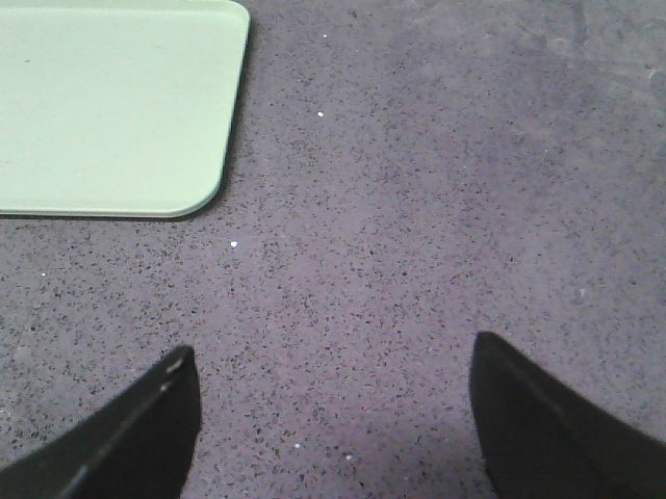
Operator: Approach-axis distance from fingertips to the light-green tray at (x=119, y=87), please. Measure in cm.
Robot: 36.0
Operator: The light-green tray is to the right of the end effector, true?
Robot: no
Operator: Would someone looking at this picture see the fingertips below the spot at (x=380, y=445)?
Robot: no
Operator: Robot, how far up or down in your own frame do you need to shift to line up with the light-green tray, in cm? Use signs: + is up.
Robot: +3.6
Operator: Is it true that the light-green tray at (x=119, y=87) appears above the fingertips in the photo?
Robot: yes
